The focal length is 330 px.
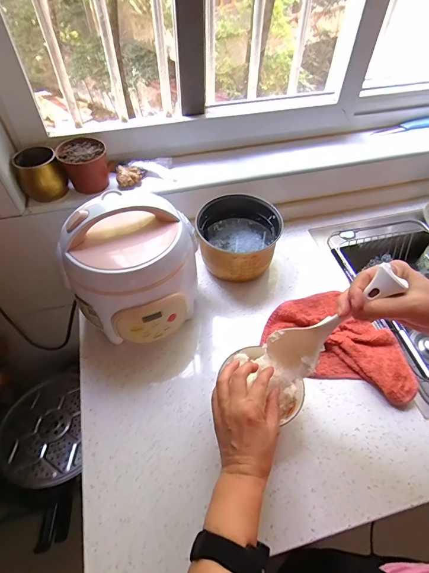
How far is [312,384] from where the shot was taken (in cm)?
56.4

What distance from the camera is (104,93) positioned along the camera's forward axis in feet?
2.675

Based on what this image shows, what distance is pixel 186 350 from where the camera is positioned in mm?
589

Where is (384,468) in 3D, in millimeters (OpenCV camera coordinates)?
(249, 265, 489)

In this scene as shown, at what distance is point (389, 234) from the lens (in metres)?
0.809

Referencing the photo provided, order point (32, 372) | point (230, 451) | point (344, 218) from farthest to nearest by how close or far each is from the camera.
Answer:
point (32, 372), point (344, 218), point (230, 451)

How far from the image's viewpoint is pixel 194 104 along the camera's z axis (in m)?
0.689

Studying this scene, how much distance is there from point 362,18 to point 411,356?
2.174 feet

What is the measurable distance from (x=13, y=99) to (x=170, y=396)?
57.5cm

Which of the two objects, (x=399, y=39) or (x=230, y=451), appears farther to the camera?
(x=399, y=39)

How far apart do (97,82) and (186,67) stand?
0.284 metres

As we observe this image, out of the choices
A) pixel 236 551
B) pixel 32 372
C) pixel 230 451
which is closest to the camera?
pixel 236 551

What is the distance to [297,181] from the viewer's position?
3.166 feet

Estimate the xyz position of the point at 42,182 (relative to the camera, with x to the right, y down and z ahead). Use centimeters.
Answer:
(-32.3, -19.5, 62.8)

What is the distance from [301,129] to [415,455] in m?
0.744

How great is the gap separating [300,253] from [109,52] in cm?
62.6

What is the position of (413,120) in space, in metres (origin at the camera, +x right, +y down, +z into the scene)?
(0.520, -0.432, 0.873)

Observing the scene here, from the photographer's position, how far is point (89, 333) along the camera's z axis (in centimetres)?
61.1

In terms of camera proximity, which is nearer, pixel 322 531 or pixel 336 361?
pixel 322 531

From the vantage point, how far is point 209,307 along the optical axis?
64.9 cm

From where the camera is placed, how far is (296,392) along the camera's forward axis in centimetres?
50.0

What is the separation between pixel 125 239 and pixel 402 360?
0.499m

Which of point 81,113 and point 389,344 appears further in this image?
point 81,113
